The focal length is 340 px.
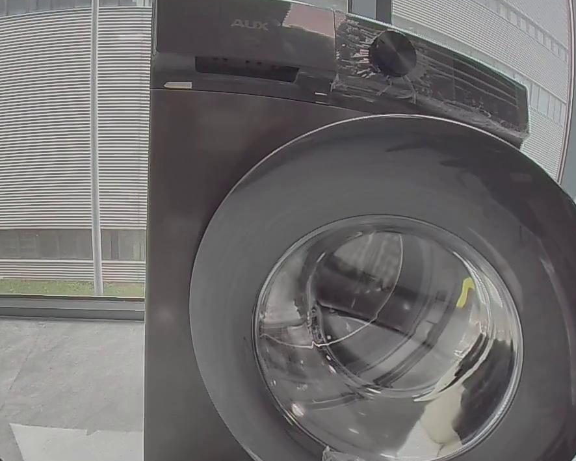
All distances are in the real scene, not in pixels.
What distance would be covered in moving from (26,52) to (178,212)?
96.6 cm

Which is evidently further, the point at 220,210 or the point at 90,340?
the point at 90,340

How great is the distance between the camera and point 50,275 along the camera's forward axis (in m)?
1.021

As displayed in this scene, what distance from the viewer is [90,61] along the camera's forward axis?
0.910 m

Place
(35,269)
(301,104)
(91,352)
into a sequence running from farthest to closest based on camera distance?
1. (35,269)
2. (91,352)
3. (301,104)

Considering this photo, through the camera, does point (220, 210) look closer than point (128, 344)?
Yes

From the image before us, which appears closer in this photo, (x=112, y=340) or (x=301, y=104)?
(x=301, y=104)

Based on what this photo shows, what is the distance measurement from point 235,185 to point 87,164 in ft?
2.714

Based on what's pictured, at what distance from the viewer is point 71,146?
0.951 m

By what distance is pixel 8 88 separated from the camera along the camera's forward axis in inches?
32.41

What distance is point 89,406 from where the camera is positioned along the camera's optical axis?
669 millimetres

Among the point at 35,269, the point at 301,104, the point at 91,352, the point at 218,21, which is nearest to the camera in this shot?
the point at 218,21

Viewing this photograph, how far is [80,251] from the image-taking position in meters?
1.045

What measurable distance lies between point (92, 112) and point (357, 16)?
884mm

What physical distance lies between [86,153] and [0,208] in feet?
1.257

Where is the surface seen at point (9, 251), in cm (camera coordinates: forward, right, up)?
(94.1, -98.4, -4.1)

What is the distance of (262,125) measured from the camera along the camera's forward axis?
0.409 meters

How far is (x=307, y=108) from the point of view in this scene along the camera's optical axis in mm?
420

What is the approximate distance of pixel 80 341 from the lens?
91.9 centimetres

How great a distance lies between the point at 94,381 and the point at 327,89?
34.77 inches

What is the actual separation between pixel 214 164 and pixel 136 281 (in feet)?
2.983

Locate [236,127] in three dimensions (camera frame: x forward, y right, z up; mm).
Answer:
(400, -55, 122)

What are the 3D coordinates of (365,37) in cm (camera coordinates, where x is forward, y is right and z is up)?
(42.2, 10.8, 23.8)
